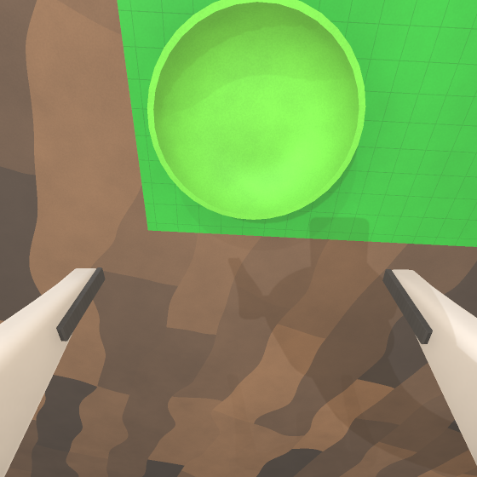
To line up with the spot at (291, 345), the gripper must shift right.
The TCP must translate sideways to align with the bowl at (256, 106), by 0.3 in right.
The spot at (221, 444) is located 15.4 in from the end effector's fingertips.
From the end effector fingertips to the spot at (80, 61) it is 5.9 in.
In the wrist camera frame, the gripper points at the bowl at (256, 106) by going up.
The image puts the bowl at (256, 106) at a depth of 6.7 in.
